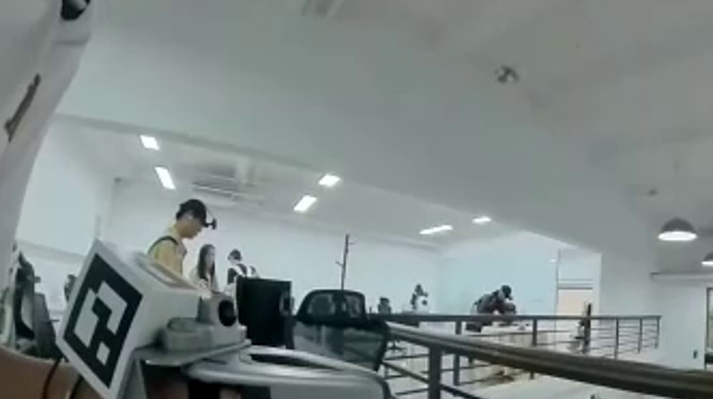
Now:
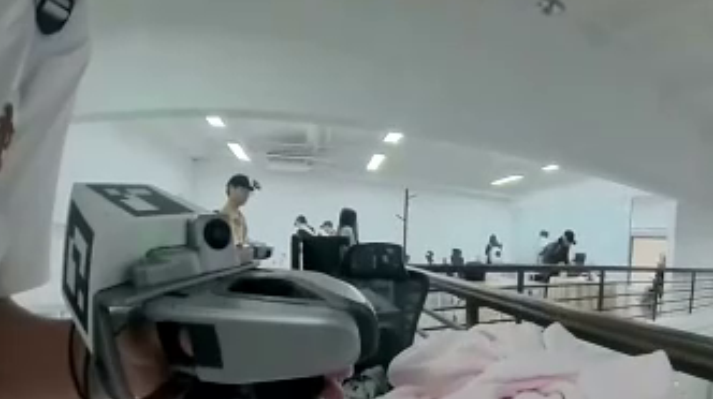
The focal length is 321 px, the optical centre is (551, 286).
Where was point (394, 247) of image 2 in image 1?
[352, 295]
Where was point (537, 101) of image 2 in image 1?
[479, 159]
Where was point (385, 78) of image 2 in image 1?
[338, 122]
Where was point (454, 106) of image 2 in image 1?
[401, 157]
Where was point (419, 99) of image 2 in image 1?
[369, 147]
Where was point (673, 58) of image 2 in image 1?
[603, 126]
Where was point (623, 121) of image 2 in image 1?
[556, 180]
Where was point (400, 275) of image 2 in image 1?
[360, 324]
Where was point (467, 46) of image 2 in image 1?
[418, 100]
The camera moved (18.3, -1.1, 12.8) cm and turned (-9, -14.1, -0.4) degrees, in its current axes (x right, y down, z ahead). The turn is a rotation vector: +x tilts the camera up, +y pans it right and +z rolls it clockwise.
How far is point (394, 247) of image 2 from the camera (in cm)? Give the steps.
In image 1: (352, 295)
Lens distortion: too large to triangulate
Depth by eye ≈ 142.6 cm
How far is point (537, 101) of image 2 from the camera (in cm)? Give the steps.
In image 1: (479, 159)
Lens distortion: too large to triangulate
Depth by eye ≈ 312.1 cm
